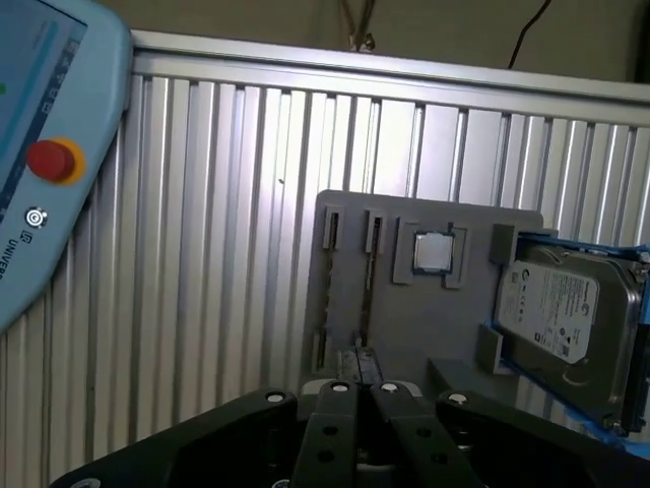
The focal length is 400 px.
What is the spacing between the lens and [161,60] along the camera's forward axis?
1.125ft

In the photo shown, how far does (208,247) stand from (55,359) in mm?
178

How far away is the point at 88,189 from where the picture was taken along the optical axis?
1.076ft

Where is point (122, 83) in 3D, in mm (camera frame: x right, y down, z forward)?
(-162, -132, 317)

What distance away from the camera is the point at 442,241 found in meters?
0.35

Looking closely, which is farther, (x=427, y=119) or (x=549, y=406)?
(x=549, y=406)

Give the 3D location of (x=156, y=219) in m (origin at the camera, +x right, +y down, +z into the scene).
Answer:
(-0.150, -0.027, 0.356)

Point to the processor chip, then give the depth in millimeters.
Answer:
[434,251], 349 millimeters

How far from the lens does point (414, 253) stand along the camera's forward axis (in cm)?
35.0

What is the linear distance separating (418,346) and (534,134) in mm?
219

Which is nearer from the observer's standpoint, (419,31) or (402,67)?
(402,67)

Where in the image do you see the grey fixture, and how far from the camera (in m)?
[407, 314], 0.366 m

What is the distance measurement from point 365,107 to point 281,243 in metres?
0.14

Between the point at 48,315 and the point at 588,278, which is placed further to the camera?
the point at 48,315

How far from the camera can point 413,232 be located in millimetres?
350

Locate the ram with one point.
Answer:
(368, 291)

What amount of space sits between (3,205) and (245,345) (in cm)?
23.1

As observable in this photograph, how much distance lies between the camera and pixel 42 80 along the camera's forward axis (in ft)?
1.03

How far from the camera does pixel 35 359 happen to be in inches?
14.44

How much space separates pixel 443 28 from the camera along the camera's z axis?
0.97 meters
